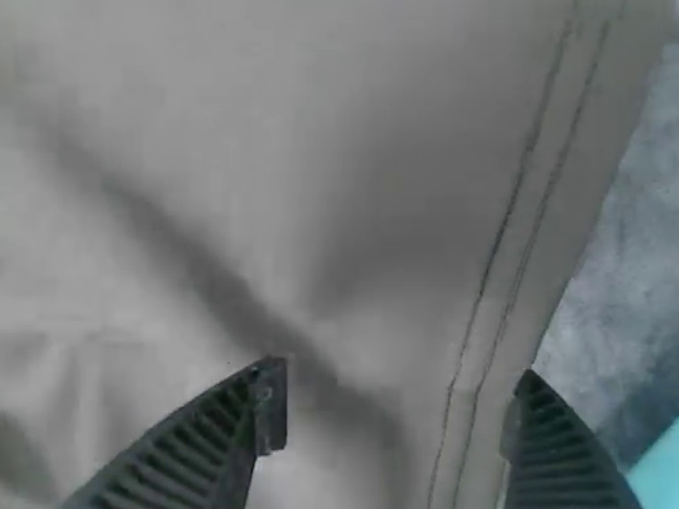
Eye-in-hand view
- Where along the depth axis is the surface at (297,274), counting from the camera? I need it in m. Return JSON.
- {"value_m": 0.143}
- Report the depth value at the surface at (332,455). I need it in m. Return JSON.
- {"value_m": 0.152}
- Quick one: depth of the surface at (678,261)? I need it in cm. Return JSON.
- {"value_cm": 15.2}
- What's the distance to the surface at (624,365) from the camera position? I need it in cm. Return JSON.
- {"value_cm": 16.0}
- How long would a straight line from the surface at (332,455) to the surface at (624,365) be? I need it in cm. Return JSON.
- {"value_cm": 8.0}
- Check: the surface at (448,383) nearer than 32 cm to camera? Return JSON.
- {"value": true}
